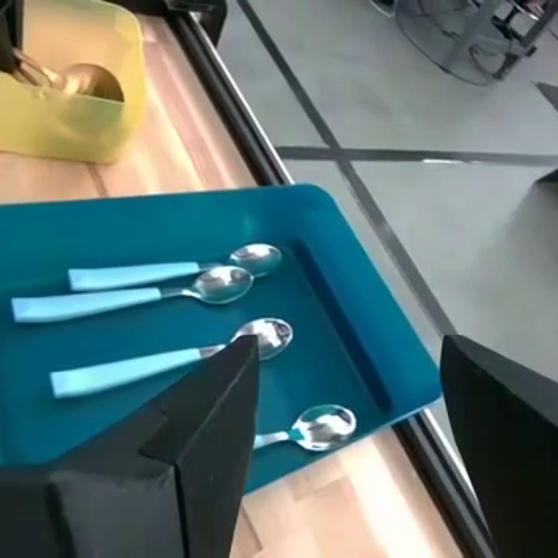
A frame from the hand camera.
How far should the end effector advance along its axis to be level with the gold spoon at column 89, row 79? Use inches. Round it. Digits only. 12
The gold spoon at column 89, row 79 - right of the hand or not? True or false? false
